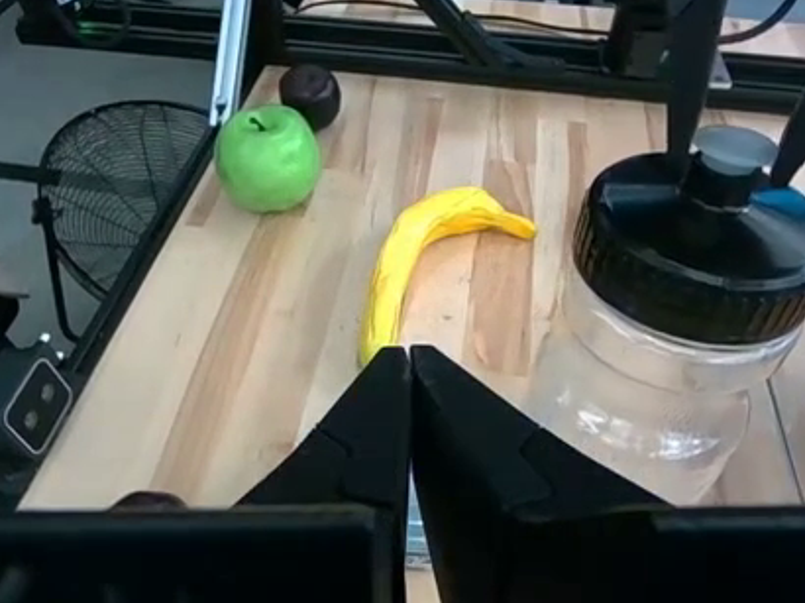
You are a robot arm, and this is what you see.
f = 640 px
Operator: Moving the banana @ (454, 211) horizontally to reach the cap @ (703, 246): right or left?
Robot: right
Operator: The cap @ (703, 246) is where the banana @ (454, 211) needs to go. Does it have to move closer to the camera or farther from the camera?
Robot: closer
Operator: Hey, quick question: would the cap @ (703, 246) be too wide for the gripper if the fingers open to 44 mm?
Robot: yes
